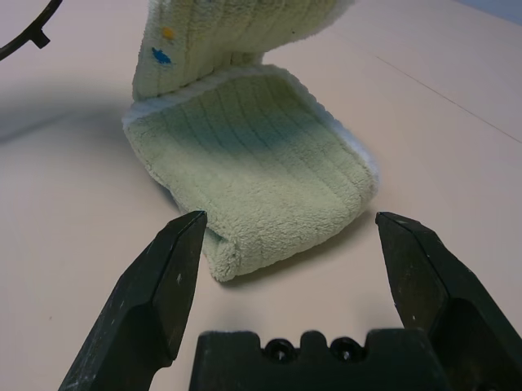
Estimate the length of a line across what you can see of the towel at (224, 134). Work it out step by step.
Physical size ≈ 13.6 cm
Edges: (133, 149), (333, 118)
Apparent size = √((333 − 133)² + (149 − 118)²) = 202 px
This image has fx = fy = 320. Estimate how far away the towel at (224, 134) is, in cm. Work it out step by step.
Depth = focal length × physical size / apparent size = 320 × 13.6 / 202 = 21.5 cm
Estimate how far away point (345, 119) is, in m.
0.329
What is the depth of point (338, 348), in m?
0.063
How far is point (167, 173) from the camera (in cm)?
19.6
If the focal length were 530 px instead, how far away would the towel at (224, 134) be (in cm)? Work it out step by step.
Depth = focal length × physical size / apparent size = 530 × 13.6 / 202 = 35.7 cm
